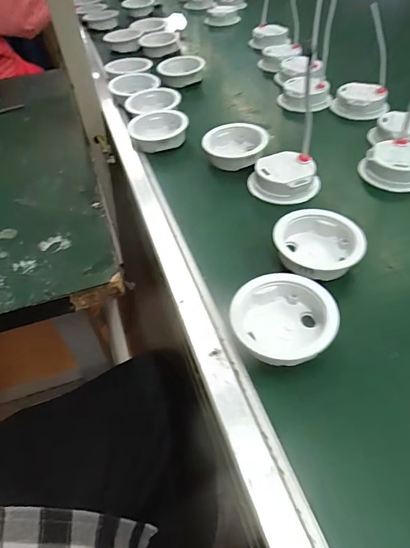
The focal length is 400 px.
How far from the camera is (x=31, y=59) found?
102.9 centimetres

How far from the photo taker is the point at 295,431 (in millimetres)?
721

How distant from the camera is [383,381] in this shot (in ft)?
2.318

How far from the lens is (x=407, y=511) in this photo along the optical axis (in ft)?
2.065

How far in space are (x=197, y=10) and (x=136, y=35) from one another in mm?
265

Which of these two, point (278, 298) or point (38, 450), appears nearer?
point (278, 298)

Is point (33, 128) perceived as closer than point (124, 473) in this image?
No

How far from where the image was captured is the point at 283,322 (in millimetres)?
290

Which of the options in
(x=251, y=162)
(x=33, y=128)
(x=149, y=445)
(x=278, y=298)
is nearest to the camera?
(x=278, y=298)

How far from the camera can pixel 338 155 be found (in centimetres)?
50.7

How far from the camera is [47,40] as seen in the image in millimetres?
936

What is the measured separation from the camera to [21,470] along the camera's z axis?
0.434 metres

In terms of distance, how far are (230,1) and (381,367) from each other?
828 mm

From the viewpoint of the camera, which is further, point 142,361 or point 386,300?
point 386,300

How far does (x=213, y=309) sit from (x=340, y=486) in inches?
21.39

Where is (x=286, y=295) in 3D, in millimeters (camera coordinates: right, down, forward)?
(63, 16, 303)

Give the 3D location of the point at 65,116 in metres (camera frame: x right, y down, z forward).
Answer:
(-0.222, -0.249, 0.632)

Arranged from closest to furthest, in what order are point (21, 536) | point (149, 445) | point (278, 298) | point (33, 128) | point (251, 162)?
point (278, 298), point (21, 536), point (251, 162), point (149, 445), point (33, 128)

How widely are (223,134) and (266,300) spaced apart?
24.5cm

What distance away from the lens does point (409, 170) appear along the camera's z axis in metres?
0.389

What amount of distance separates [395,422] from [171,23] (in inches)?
33.57

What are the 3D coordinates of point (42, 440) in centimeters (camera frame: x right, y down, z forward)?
(-18.3, 18.8, 44.8)

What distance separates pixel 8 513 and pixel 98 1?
98.2cm
